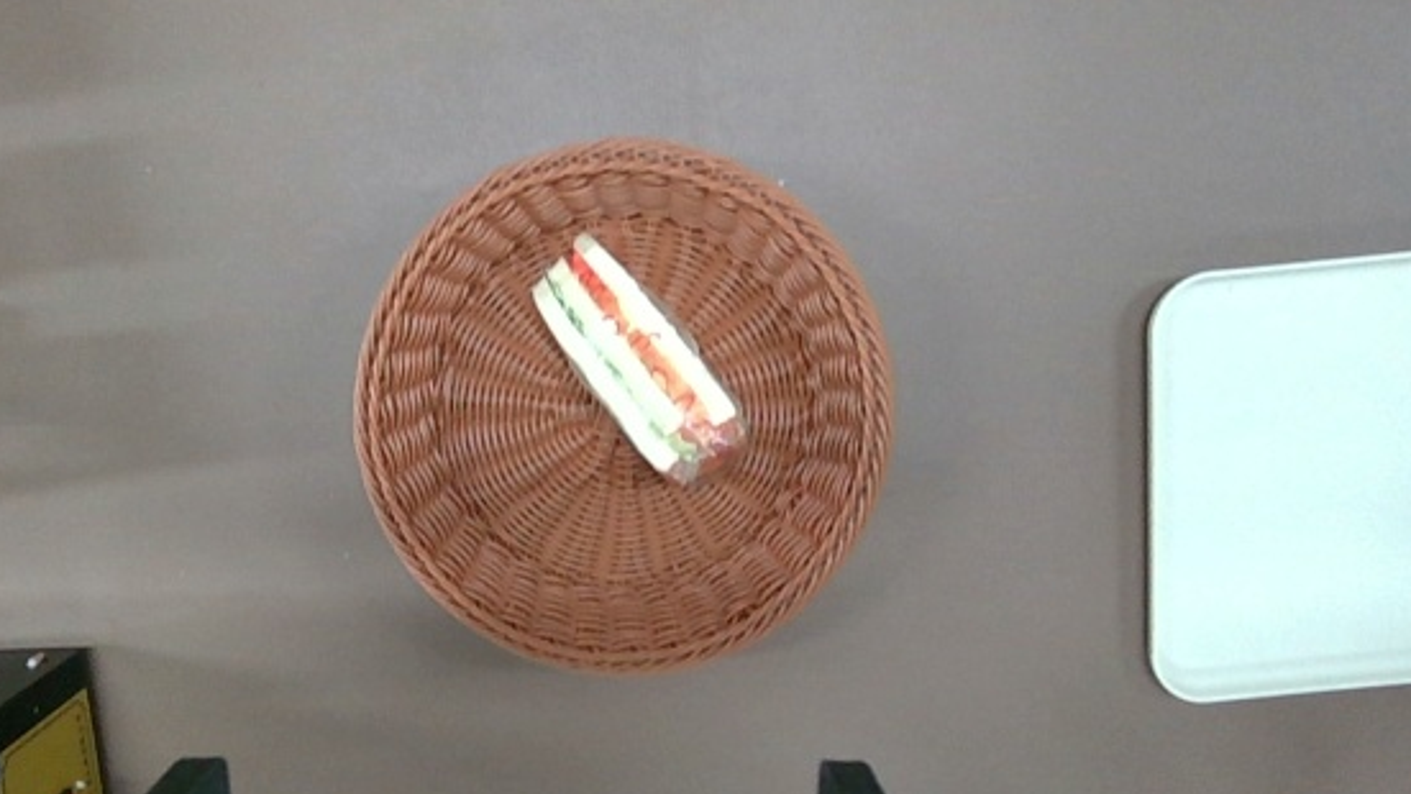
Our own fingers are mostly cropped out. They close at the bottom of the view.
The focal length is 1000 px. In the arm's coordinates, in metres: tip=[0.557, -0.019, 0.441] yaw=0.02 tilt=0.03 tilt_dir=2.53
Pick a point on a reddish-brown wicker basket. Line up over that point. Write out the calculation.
Reddish-brown wicker basket: at (510, 493)
Where the gripper would land: (597, 436)
Gap right in the picture ≈ -0.052 m
Gap up in the picture ≈ -0.034 m
Picture right, in the arm's axes = (cos(yaw), sin(yaw)) = (cos(0.02), sin(0.02)) = (1.000, 0.020)
Picture up, in the arm's axes = (-sin(yaw), cos(yaw)) = (-0.020, 1.000)
Move = gap right × picture right + gap up × picture up = -0.052 × (1.000, 0.020) + (-0.034) × (-0.020, 1.000) = (-0.051, -0.035) m
Goal = tip + move = (0.557, -0.019) + (-0.051, -0.035) = (0.506, -0.054) m
Distance to move = √((-0.051)² + (-0.035)²) = 0.062 m
Lined up to begin with (within 0.02 m)? 0.062 ≥ 0.02, so no
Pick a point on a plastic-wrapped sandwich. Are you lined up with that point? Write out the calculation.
Plastic-wrapped sandwich: at (626, 347)
Where the gripper would land: (597, 436)
Gap right in the picture ≈ 0.017 m
Gap up in the picture ≈ 0.056 m
Picture right, in the arm's axes = (cos(yaw), sin(yaw)) = (cos(0.02), sin(0.02)) = (1.000, 0.020)
Picture up, in the arm's axes = (-sin(yaw), cos(yaw)) = (-0.020, 1.000)
Move = gap right × picture right + gap up × picture up = 0.017 × (1.000, 0.020) + 0.056 × (-0.020, 1.000) = (0.016, 0.056) m
Goal = tip + move = (0.557, -0.019) + (0.016, 0.056) = (0.573, 0.037) m
Distance to move = √(0.016² + 0.056²) = 0.058 m
Lined up (within 0.02 m)? 0.058 ≥ 0.02, so no
